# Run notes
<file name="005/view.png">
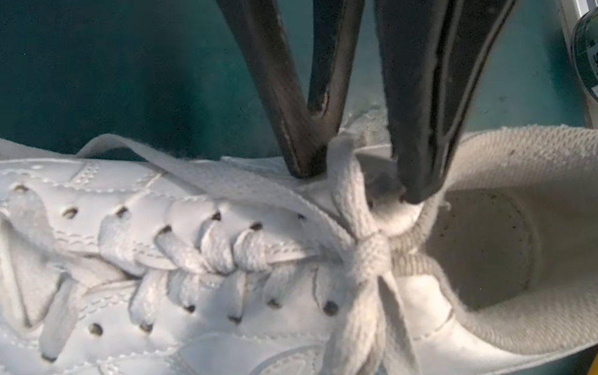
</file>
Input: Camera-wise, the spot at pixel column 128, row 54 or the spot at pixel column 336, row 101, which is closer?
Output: The spot at pixel column 336, row 101
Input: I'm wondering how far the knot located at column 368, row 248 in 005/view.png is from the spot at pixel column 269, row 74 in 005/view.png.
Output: 1.7 inches
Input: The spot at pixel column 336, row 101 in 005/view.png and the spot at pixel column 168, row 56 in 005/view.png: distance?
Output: 4.5 inches
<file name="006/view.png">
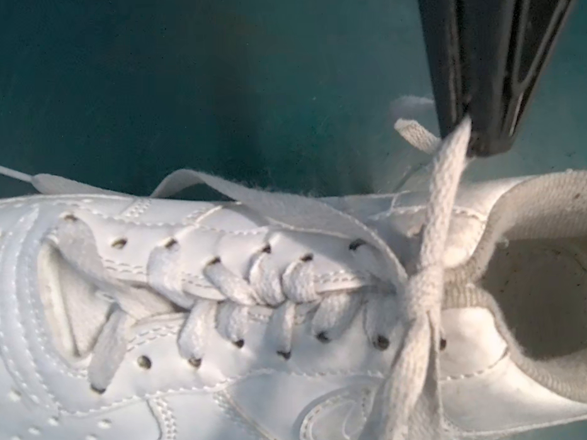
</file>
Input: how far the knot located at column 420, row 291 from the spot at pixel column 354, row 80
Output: 6.0 inches
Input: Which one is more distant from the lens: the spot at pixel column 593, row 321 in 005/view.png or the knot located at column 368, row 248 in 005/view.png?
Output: The spot at pixel column 593, row 321 in 005/view.png
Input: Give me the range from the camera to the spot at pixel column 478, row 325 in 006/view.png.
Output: 3.4 inches
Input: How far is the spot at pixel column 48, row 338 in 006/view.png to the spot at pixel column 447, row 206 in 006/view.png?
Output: 4.0 inches
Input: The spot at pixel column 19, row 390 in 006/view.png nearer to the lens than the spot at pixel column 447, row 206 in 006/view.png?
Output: No
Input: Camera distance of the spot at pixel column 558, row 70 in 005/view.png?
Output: 9.6 inches
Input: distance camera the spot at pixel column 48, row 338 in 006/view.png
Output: 4.6 inches
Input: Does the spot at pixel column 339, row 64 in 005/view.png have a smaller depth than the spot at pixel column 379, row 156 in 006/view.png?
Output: Yes
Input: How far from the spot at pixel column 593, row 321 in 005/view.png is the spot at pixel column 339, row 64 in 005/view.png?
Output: 4.0 inches
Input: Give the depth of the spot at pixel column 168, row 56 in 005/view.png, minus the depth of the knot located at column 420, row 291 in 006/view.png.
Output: 4.5 inches
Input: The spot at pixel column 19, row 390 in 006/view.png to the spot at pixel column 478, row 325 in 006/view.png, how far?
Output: 4.6 inches
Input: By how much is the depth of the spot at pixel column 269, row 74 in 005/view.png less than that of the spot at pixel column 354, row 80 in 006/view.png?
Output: 4.8 inches
